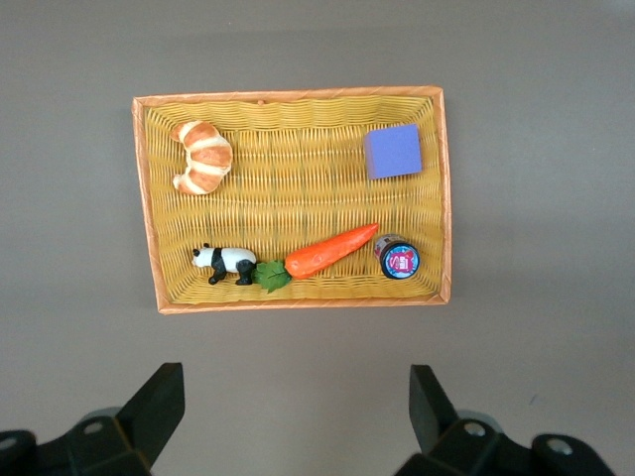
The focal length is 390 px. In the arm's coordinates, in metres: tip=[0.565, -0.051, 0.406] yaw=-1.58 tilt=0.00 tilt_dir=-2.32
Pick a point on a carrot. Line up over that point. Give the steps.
Carrot: at (310, 260)
Spot straight below the gripper: (313, 263)
Gap right in the image ~ -0.004 m
Gap up in the image ~ 0.004 m
Image right, in the arm's axes = (cos(yaw), sin(yaw)) = (cos(-1.58), sin(-1.58)) = (-0.009, -1.000)
Image up, in the arm's axes = (-sin(yaw), cos(yaw)) = (1.000, -0.009)
Move = gap right * image right + gap up * image up = -0.004 * (-0.009, -1.000) + 0.004 * (1.000, -0.009) = (0.004, 0.004) m
New position = tip + move = (0.565, -0.051) + (0.004, 0.004) = (0.569, -0.047) m
Length of the move = sqrt(0.004**2 + 0.004**2) = 0.006 m
Lined up before moving (within 0.02 m)? 0.006 < 0.02, so yes
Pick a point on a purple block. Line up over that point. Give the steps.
Purple block: at (393, 153)
Spot straight below the gripper: (313, 263)
Gap right in the image ~ 0.105 m
Gap up in the image ~ 0.143 m
Image right, in the arm's axes = (cos(yaw), sin(yaw)) = (cos(-1.58), sin(-1.58)) = (-0.009, -1.000)
Image up, in the arm's axes = (-sin(yaw), cos(yaw)) = (1.000, -0.009)
Move = gap right * image right + gap up * image up = 0.105 * (-0.009, -1.000) + 0.143 * (1.000, -0.009) = (0.142, -0.106) m
New position = tip + move = (0.565, -0.051) + (0.142, -0.106) = (0.707, -0.157) m
Length of the move = sqrt(0.142**2 + (-0.106)**2) = 0.177 m
Lined up before moving (within 0.02 m)? 0.177 >= 0.02, so no
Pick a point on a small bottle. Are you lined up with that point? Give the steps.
Small bottle: at (398, 257)
Spot straight below the gripper: (313, 263)
Gap right in the image ~ 0.108 m
Gap up in the image ~ 0.013 m
Image right, in the arm's axes = (cos(yaw), sin(yaw)) = (cos(-1.58), sin(-1.58)) = (-0.009, -1.000)
Image up, in the arm's axes = (-sin(yaw), cos(yaw)) = (1.000, -0.009)
Move = gap right * image right + gap up * image up = 0.108 * (-0.009, -1.000) + 0.013 * (1.000, -0.009) = (0.012, -0.108) m
New position = tip + move = (0.565, -0.051) + (0.012, -0.108) = (0.577, -0.159) m
Length of the move = sqrt(0.012**2 + (-0.108)**2) = 0.109 m
Lined up (within 0.02 m)? 0.109 >= 0.02, so no
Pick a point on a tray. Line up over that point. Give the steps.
Tray: at (296, 188)
Spot straight below the gripper: (313, 263)
Gap right in the image ~ -0.022 m
Gap up in the image ~ 0.104 m
Image right, in the arm's axes = (cos(yaw), sin(yaw)) = (cos(-1.58), sin(-1.58)) = (-0.009, -1.000)
Image up, in the arm's axes = (-sin(yaw), cos(yaw)) = (1.000, -0.009)
Move = gap right * image right + gap up * image up = -0.022 * (-0.009, -1.000) + 0.104 * (1.000, -0.009) = (0.104, 0.021) m
New position = tip + move = (0.565, -0.051) + (0.104, 0.021) = (0.669, -0.030) m
Length of the move = sqrt(0.104**2 + 0.021**2) = 0.106 m
Lined up before moving (within 0.02 m)? 0.106 >= 0.02, so no
